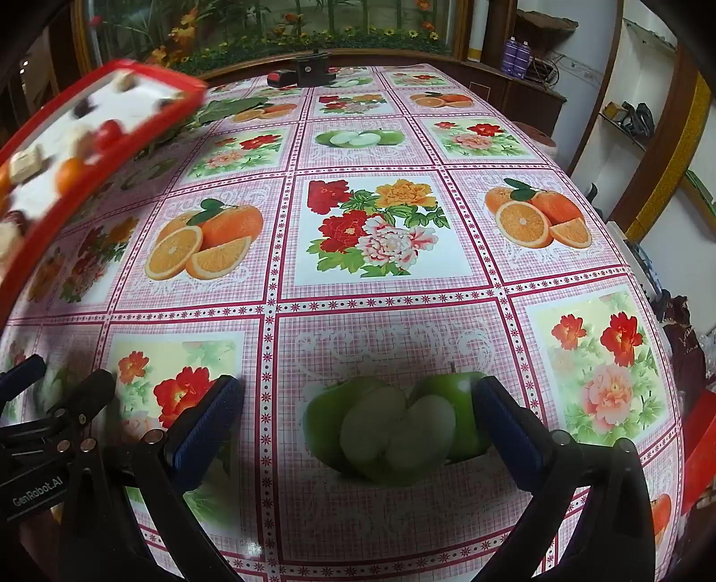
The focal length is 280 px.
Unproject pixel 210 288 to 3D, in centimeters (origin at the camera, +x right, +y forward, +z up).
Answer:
(-8.1, 14.0, 0.6)

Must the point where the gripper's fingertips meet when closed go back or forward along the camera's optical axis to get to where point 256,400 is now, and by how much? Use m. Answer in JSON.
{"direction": "back", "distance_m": 0.021}

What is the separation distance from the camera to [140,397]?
0.340 ft

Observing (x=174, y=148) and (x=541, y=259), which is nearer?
(x=541, y=259)

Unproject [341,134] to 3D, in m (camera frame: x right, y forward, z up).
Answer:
(-0.014, 0.237, 0.161)

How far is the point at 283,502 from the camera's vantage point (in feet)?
0.28

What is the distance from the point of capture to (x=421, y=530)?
0.251 ft

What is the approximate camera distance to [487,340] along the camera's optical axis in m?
0.12

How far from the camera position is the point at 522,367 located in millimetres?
110

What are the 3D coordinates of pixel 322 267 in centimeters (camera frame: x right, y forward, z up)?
(-1.8, 14.6, 1.7)

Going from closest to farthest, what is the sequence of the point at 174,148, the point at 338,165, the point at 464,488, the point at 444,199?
the point at 464,488, the point at 444,199, the point at 338,165, the point at 174,148

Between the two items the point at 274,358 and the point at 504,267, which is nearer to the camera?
the point at 274,358

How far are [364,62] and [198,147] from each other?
0.50 metres

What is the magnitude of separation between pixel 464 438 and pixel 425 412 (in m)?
0.02

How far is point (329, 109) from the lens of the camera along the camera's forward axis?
28.3 cm

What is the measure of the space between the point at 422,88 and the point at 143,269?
1.405 feet

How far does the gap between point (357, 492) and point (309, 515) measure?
0.02 m

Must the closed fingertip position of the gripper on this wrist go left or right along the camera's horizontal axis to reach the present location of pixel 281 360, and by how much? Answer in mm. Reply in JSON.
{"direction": "left", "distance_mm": 35}

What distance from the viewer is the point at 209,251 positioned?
15.4 cm

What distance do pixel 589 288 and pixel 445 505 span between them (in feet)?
0.49

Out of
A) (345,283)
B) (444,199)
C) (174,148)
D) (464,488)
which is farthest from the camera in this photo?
(174,148)

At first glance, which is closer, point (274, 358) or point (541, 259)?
point (274, 358)

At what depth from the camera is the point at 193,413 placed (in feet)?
0.24

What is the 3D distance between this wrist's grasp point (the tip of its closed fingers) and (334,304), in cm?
3.6

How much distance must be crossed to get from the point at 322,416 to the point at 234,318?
66 mm

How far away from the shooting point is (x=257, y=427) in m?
0.10

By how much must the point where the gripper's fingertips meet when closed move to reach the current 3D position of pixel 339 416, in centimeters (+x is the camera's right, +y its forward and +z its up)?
(-0.8, -2.3, -1.2)
